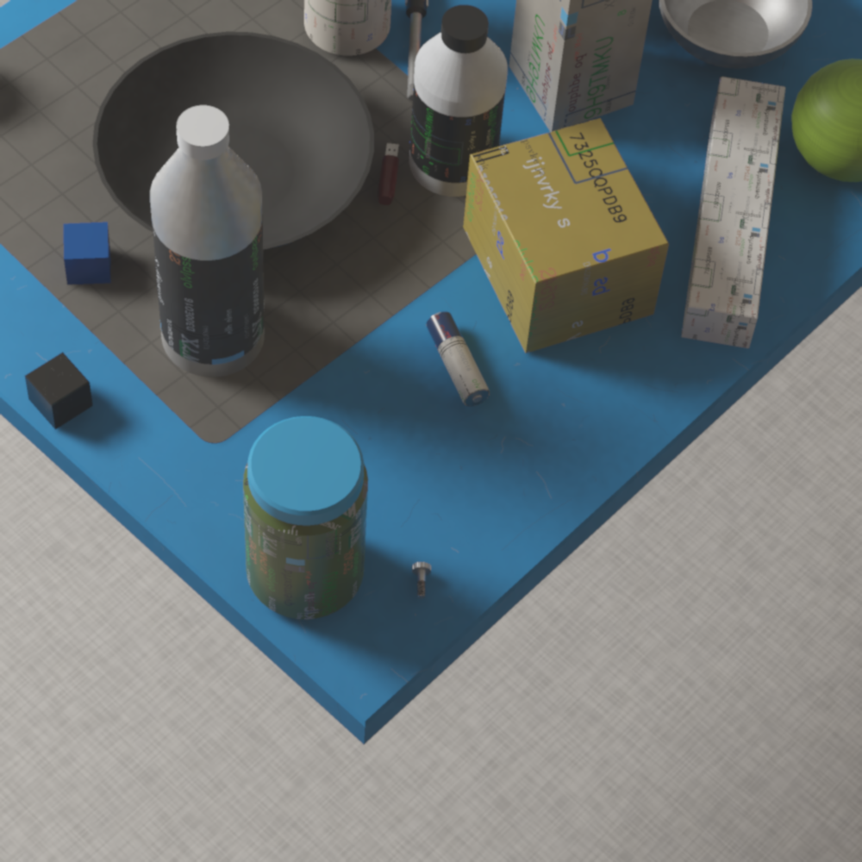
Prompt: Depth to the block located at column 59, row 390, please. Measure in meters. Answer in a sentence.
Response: The range from the camera to the block located at column 59, row 390 is 1.55 m.

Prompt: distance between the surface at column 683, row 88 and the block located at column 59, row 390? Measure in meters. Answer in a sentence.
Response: The straight-line distance between the surface at column 683, row 88 and the block located at column 59, row 390 is 0.50 m.

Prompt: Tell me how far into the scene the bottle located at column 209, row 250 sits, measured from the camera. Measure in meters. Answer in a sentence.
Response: The camera is separated from the bottle located at column 209, row 250 by 1.48 m.

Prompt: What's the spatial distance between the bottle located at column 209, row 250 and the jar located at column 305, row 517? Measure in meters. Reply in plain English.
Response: Straight-line distance, the bottle located at column 209, row 250 to the jar located at column 305, row 517: 0.19 m.

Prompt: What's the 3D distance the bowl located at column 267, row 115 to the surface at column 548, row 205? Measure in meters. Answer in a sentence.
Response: From the bowl located at column 267, row 115 to the surface at column 548, row 205 it is 0.24 m.

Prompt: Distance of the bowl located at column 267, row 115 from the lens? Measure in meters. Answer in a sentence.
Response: The estimated depth of the bowl located at column 267, row 115 from the camera is 1.71 m.

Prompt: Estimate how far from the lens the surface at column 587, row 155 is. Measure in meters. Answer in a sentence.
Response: Relative to the camera, the surface at column 587, row 155 sits at a depth of 1.61 m.

